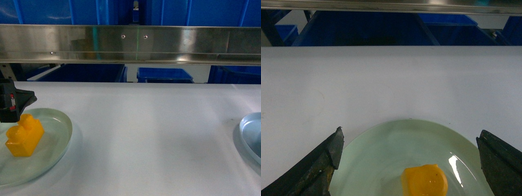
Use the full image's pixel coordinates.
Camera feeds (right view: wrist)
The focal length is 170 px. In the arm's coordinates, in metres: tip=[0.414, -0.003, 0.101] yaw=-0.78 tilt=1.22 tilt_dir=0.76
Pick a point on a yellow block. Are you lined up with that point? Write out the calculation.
Yellow block: at (424, 186)
Spot straight below the gripper: (398, 179)
Offset right in the picture ~ 0.015 m
Offset up in the picture ~ -0.017 m
Picture right, in the arm's axes = (cos(yaw), sin(yaw)) = (cos(-0.78), sin(-0.78)) = (0.711, -0.703)
Picture up, in the arm's axes = (-sin(yaw), cos(yaw)) = (0.703, 0.711)
Move = offset right * picture right + offset up * picture up = 0.015 * (0.711, -0.703) + (-0.017) * (0.703, 0.711) = (-0.001, -0.023) m
Target = tip + move = (0.414, -0.003) + (-0.001, -0.023) = (0.413, -0.026) m
Length of the move = sqrt((-0.001)**2 + (-0.023)**2) = 0.023 m
Lined up (within 0.02 m)? 0.023 >= 0.02, so no
